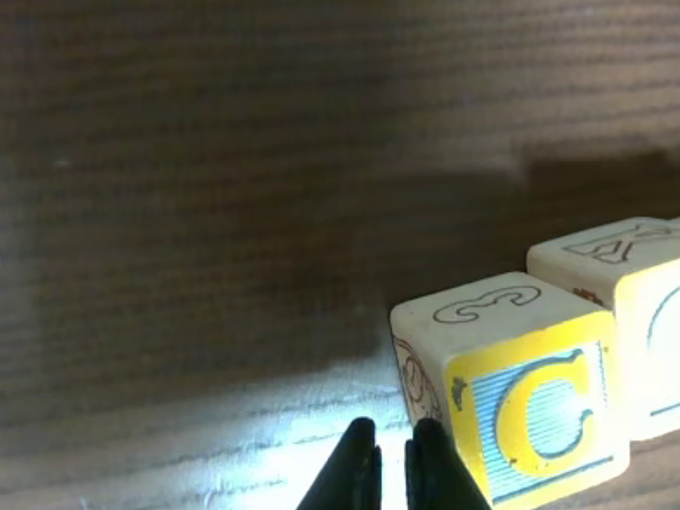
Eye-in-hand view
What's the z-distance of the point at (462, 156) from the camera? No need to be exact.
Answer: 11 centimeters, roughly.
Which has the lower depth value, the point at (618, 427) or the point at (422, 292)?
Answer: The point at (618, 427) is nearer the lens.
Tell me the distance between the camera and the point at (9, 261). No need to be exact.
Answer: 10 centimeters.
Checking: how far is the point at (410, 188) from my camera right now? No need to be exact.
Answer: That's 11 centimeters.
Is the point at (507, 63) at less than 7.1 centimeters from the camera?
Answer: no
